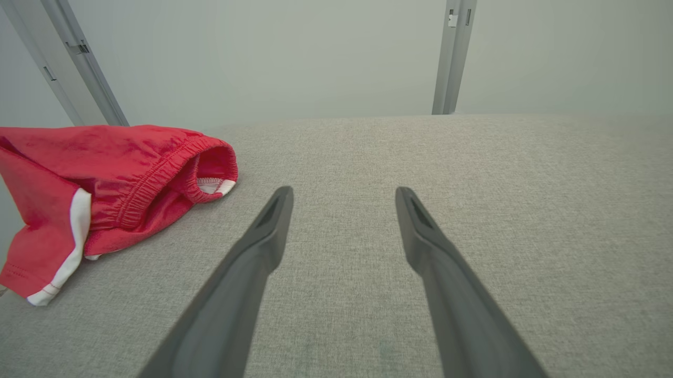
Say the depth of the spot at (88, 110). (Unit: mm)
Depth: 726 mm.
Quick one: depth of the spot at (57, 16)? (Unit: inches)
Estimated at 24.1 in.
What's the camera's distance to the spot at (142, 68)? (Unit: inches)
27.9 in.
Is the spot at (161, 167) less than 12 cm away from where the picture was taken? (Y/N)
N.
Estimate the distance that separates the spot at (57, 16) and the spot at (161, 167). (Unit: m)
Approximately 0.807 m.
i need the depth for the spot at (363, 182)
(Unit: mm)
I'd estimate 275 mm.
